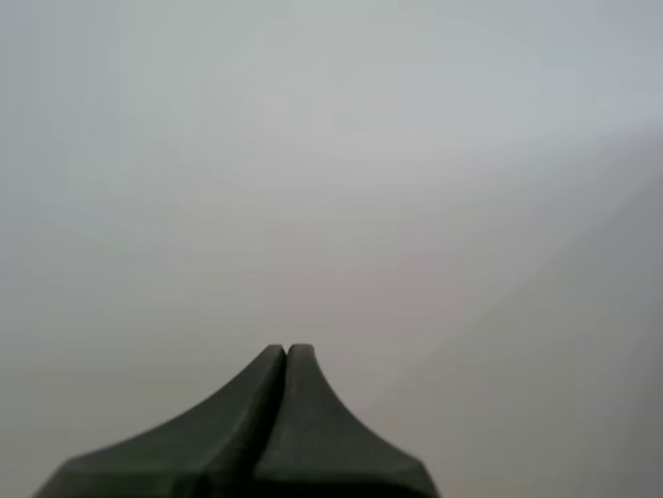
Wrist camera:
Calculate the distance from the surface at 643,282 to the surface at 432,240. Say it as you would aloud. twenty-one centimetres
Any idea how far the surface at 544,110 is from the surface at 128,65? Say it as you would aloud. thirty-seven centimetres
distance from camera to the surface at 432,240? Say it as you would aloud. thirty-eight centimetres
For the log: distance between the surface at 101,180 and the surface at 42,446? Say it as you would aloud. twenty-seven centimetres
